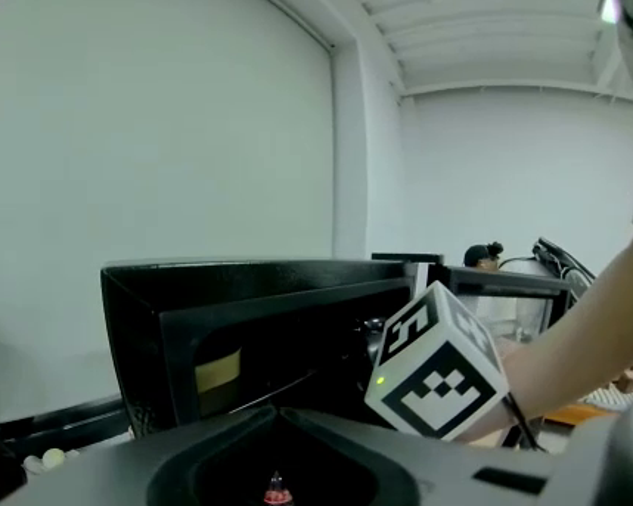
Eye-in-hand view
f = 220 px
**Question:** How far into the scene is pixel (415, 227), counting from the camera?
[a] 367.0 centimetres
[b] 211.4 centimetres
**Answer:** b

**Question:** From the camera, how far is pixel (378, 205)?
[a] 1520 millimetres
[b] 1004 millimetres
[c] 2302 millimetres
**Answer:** a

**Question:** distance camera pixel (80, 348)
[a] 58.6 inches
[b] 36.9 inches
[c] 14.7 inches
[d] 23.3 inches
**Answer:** c

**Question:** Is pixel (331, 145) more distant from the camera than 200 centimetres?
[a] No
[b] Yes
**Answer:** a

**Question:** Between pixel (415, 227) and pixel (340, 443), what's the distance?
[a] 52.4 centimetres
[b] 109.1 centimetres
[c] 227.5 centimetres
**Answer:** c

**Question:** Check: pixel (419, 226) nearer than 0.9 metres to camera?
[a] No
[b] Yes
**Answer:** a

